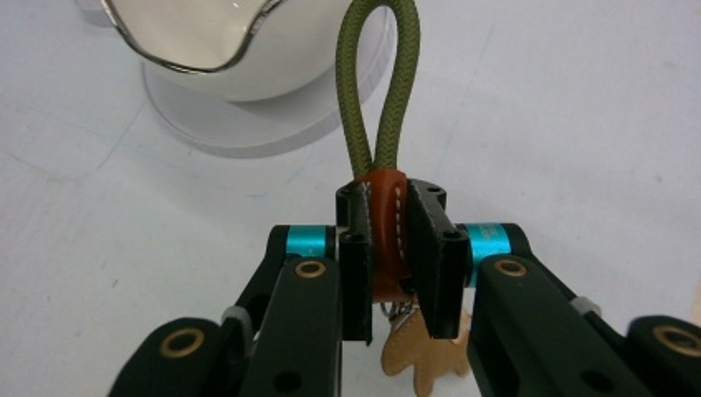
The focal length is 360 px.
Which object, the surface at x=503, y=267 or the surface at x=147, y=164, has more distance to the camera?
A. the surface at x=503, y=267 B. the surface at x=147, y=164
B.
Give me the depth of the surface at x=630, y=157.
A. 4.1 in B. 11.8 in C. 6.9 in D. 2.4 in
C.
I need to know if the surface at x=195, y=167 is closer than 16 in to the camera.
A. No B. Yes
B.
Estimate how far from the lens the surface at x=635, y=60 is.
A. 4.7 in B. 2.9 in C. 7.5 in D. 1.8 in
C.
How far from the camera would you say the surface at x=288, y=187 is?
A. 8.1 in B. 38.0 in C. 17.5 in
A.
What depth does the camera see the surface at x=548, y=93 at?
A. 15.2 in B. 7.6 in
B.
